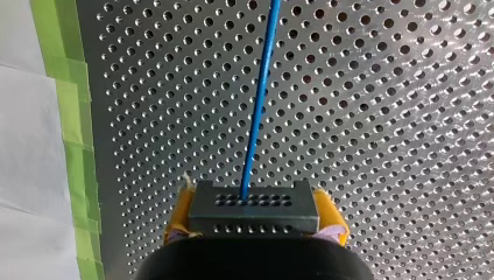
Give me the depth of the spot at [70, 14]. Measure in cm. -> 35.2 centimetres.
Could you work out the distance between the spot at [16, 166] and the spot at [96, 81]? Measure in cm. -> 21.0 centimetres.
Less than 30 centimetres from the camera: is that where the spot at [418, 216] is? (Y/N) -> N.
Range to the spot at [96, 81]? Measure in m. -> 0.386 metres.
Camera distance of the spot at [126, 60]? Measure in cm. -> 36.7 centimetres.
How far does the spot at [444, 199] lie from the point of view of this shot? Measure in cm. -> 38.9 centimetres.
